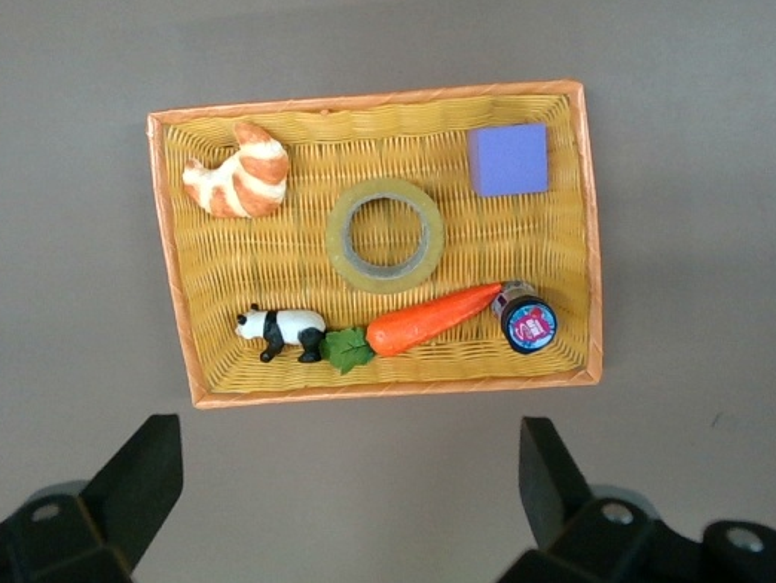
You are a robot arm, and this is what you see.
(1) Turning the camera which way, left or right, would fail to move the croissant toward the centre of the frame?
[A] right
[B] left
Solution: [A] right
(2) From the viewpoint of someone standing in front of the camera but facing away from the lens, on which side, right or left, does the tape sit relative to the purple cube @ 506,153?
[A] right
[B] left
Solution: [B] left
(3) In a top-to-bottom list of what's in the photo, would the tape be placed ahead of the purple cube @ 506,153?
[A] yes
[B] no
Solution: [B] no
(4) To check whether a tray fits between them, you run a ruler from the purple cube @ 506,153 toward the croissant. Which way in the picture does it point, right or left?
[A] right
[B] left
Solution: [B] left
